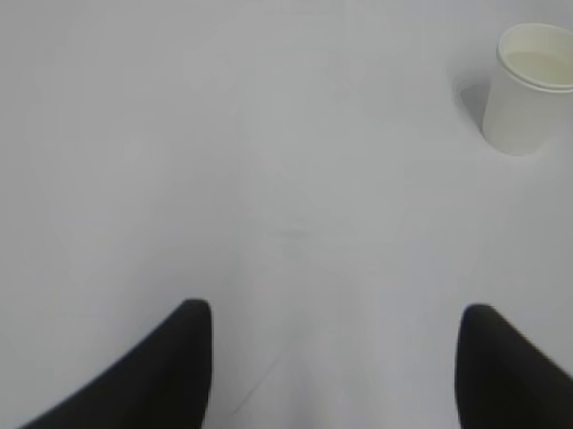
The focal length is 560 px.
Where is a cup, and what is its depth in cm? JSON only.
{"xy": [545, 63], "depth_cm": 43.4}
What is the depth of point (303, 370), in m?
0.337
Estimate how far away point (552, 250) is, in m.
0.400
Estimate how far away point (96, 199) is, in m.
0.411
